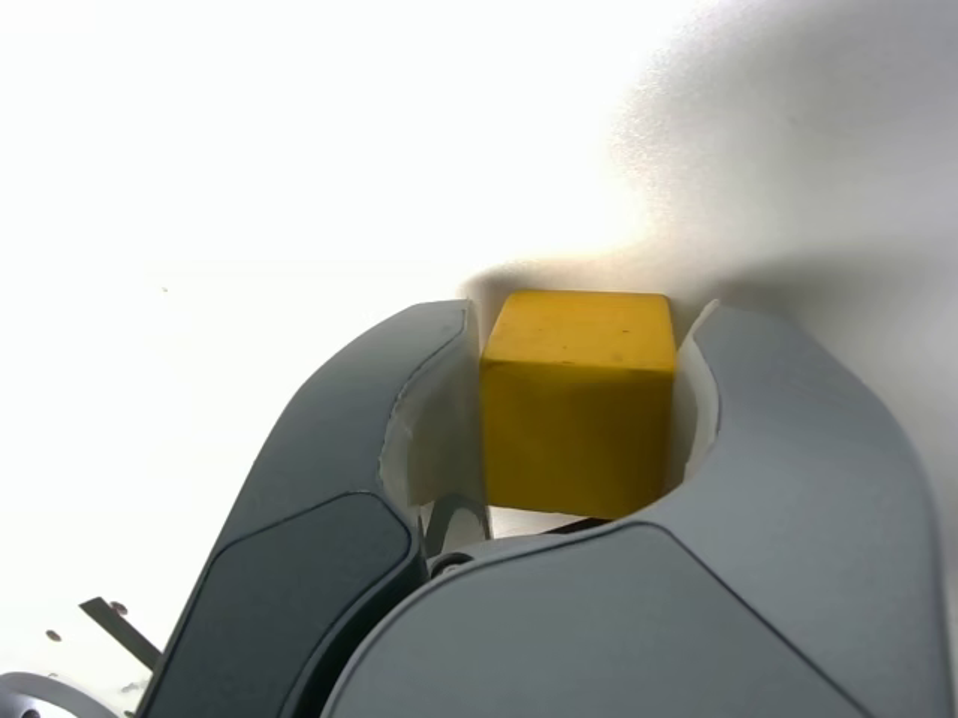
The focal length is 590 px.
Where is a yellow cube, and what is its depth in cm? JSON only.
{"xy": [577, 362], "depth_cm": 11.7}
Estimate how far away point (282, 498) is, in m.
0.076
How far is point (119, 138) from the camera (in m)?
0.159
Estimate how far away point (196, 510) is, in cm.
23.0
